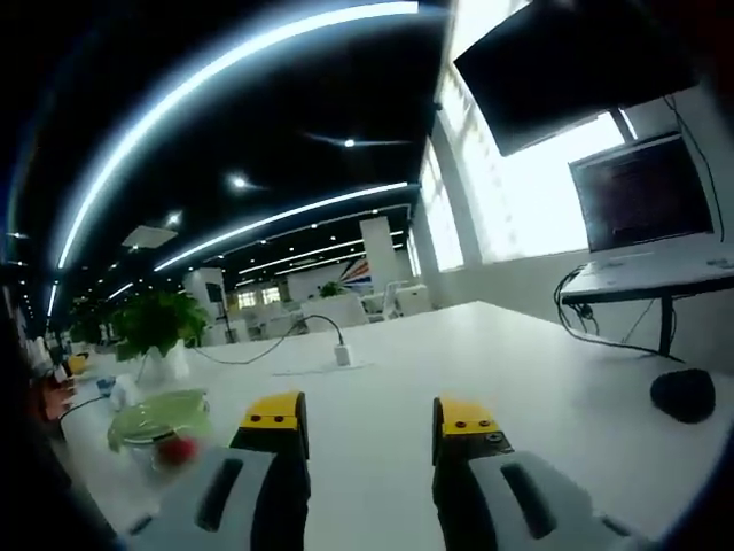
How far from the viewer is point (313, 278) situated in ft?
16.969

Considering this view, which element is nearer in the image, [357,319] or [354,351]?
[354,351]

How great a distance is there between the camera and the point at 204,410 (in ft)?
0.724

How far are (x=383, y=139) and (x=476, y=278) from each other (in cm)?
221.7

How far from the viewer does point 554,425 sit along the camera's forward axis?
0.174m

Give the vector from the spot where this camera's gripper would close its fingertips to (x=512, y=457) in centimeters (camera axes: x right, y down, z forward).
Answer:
(3.1, 0.1, -7.3)

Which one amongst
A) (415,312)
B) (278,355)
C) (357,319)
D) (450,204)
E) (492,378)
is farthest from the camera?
(415,312)

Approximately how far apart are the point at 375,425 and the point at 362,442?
1.59 inches

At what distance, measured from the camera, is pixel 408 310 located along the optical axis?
3009 mm

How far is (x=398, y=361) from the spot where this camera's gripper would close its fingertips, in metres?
0.435

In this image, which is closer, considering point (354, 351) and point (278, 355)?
point (354, 351)

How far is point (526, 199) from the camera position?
3.786ft

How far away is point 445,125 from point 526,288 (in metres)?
1.743

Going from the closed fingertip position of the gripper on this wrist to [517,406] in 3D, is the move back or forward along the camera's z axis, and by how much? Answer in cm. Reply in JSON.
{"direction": "forward", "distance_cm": 11.0}

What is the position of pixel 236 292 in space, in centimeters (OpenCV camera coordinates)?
(-327.9, 19.6, 488.6)

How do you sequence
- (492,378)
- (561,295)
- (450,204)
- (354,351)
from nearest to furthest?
(561,295) < (492,378) < (354,351) < (450,204)

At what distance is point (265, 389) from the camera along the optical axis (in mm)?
465

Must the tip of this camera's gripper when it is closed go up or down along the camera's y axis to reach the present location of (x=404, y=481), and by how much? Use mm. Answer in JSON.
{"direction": "down", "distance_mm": 126}

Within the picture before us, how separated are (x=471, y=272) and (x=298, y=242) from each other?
13.394 ft

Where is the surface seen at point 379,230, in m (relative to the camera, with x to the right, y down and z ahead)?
(-0.024, -1.162, 5.222)

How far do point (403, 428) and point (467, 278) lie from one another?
2.515m

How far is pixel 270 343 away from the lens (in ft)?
3.593

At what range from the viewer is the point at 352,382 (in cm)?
46.0

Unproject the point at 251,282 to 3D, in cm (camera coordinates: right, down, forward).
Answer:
(-290.7, -1.3, 497.6)

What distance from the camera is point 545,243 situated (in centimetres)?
108.8

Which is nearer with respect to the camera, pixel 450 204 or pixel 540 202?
pixel 540 202

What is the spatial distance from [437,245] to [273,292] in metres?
3.549
